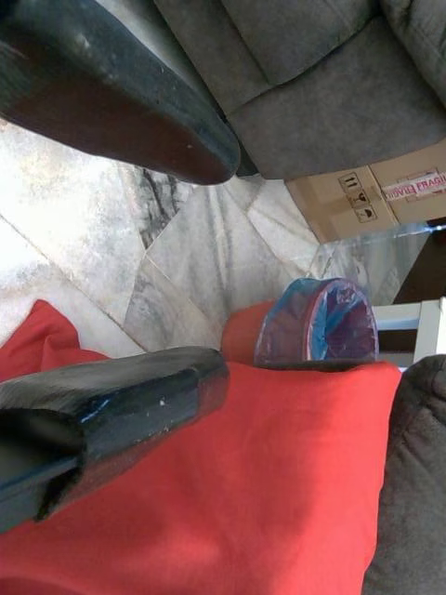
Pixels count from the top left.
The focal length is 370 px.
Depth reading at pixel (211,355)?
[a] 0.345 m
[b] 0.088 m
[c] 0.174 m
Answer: b
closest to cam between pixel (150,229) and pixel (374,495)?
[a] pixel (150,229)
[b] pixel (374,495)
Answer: b
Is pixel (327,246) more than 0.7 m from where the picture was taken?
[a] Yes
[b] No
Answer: a
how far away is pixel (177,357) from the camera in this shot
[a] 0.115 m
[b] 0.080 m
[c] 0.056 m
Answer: b
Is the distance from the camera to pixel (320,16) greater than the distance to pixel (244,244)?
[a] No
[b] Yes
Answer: a
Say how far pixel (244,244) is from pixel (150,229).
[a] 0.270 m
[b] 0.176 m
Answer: a
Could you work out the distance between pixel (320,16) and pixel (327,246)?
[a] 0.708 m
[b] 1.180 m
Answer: a
